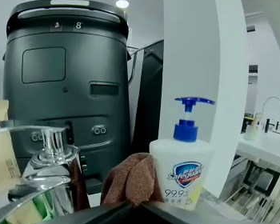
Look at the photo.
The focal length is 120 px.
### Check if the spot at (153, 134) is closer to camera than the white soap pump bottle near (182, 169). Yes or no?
No.

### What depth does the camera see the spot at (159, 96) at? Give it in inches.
25.5 inches.

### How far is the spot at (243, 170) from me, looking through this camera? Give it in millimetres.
Close to 980 millimetres.

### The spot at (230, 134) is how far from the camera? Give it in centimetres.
The camera is 32.5 centimetres from the spot at (230, 134).

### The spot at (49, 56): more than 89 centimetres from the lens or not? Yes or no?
No.

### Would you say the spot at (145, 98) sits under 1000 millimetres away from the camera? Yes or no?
Yes.

